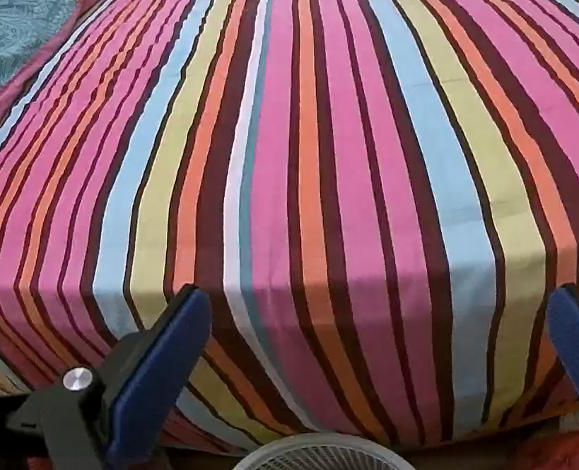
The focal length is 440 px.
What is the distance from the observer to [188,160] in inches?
14.91

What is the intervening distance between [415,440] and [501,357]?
0.221m

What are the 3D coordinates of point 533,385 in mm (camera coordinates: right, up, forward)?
(227, -158, 358)

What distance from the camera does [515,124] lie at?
320mm

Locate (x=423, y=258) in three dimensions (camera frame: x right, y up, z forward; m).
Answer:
(0.088, -0.017, 0.279)

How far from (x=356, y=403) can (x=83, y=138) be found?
0.396 meters

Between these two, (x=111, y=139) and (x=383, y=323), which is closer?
(x=383, y=323)

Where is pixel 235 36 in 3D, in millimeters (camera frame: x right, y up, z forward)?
(-79, 253, 521)

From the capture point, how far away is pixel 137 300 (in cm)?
32.1

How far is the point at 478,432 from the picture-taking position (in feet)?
1.522

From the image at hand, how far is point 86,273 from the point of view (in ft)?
1.109

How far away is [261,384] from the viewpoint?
368 mm

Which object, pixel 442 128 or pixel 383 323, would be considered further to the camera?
pixel 442 128

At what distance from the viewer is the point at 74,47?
0.641m

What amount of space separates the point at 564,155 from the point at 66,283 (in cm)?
42.5

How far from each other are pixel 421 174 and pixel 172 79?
32.9 centimetres

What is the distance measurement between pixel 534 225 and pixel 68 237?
1.263 ft

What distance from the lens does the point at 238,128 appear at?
392mm

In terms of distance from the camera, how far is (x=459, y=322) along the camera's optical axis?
0.289 metres

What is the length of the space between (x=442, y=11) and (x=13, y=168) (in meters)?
0.570

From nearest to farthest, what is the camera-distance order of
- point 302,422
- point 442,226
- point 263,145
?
point 442,226 < point 263,145 < point 302,422

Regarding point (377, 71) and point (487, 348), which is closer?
point (487, 348)

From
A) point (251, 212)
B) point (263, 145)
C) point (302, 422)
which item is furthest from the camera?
point (302, 422)
